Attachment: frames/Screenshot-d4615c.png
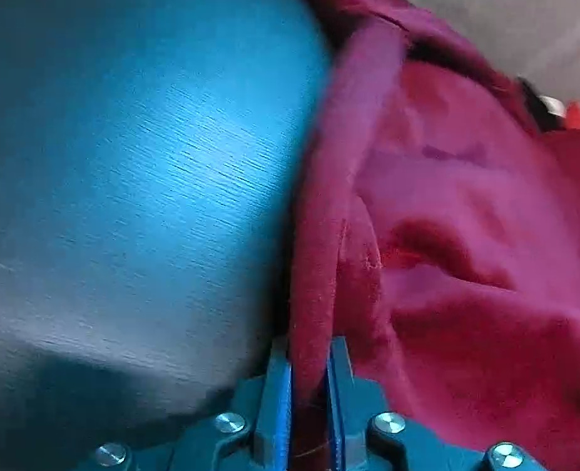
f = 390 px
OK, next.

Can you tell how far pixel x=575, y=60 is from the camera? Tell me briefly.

Depth: 59.0 cm.

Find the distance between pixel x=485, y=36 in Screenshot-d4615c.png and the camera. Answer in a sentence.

It's roughly 60.1 cm from the lens.

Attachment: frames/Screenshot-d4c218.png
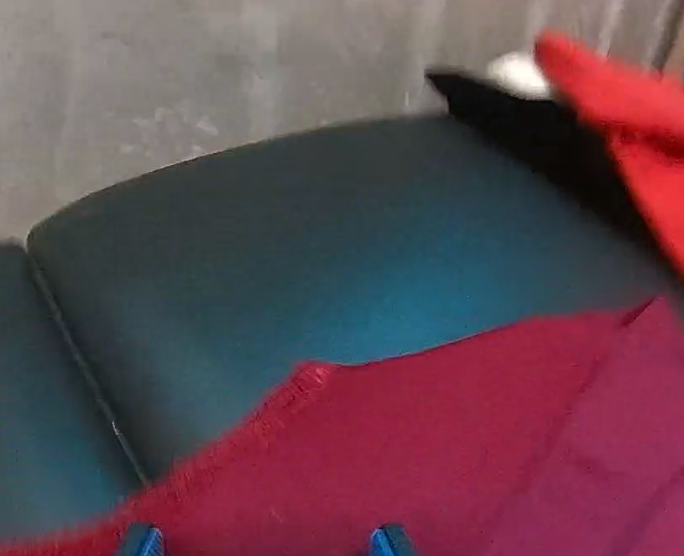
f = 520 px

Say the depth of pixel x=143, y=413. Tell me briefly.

About 19.9 cm.

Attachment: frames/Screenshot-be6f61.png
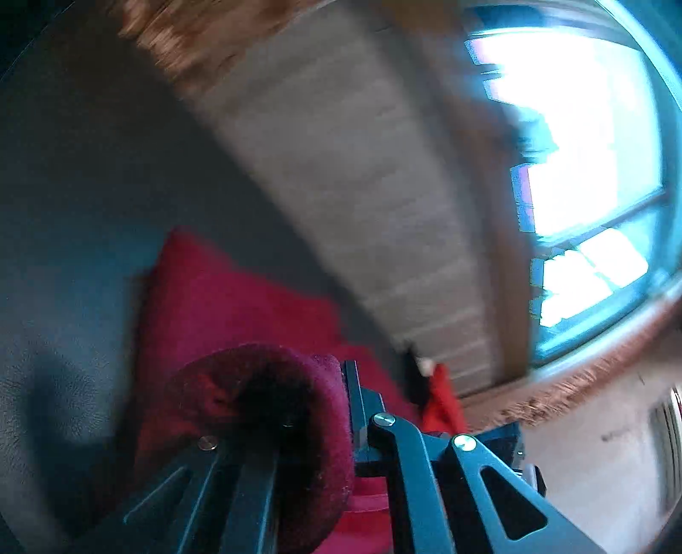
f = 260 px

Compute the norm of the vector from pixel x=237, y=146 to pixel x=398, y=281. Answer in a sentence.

I get 45.6 cm.

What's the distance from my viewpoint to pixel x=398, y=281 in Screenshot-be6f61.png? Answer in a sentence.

I'd estimate 61.3 cm.

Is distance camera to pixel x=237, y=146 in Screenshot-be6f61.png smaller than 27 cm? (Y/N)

N.

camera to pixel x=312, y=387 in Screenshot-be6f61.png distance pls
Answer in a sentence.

The depth is 7.3 cm.

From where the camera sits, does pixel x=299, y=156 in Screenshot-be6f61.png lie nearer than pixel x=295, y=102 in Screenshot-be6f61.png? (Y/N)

N.

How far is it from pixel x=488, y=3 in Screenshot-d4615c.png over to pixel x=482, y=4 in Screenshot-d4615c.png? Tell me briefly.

Estimated: 1.4 cm.

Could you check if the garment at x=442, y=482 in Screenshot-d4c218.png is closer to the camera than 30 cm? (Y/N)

Y.

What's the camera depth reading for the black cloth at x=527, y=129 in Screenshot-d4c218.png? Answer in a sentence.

It's 37.8 cm away.

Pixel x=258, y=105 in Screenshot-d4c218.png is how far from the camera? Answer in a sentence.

Its depth is about 46.0 cm.

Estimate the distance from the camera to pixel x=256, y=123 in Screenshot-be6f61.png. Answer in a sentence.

The depth is 36.3 cm.

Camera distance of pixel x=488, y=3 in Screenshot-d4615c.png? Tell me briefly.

Somewhere near 54.2 cm.

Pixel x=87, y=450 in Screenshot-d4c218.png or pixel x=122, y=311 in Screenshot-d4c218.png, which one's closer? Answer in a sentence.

Pixel x=87, y=450 in Screenshot-d4c218.png sits closer.

